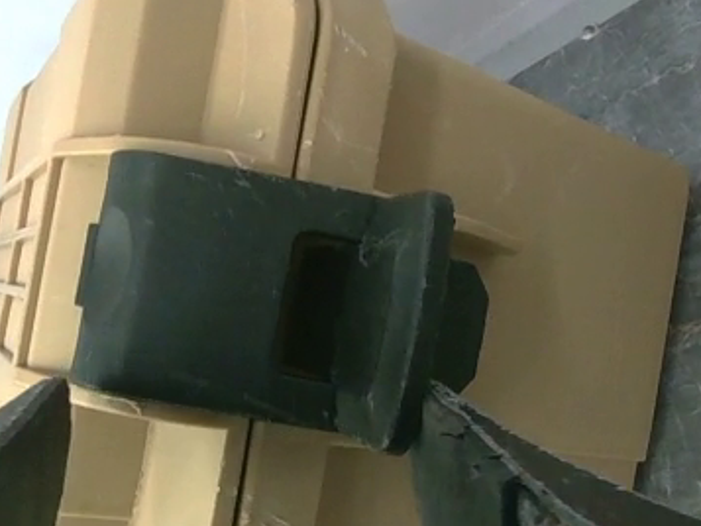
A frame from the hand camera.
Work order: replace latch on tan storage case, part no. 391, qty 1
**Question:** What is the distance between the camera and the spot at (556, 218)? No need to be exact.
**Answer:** 10 inches

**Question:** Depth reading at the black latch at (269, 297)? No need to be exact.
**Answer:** 6 inches

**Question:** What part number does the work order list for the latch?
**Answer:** Part no. 391

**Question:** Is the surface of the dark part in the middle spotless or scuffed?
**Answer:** It is scuffed, with light scratches and worn marks on it.

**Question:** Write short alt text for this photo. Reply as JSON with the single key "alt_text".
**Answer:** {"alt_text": "Close-up of a dark latch on a tan plastic case, with gripper fingers at the bottom edge of the view"}

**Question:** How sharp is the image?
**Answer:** The image is a little soft and lacks fine detail, though the main shapes are clear.

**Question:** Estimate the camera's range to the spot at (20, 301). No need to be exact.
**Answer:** 8 inches

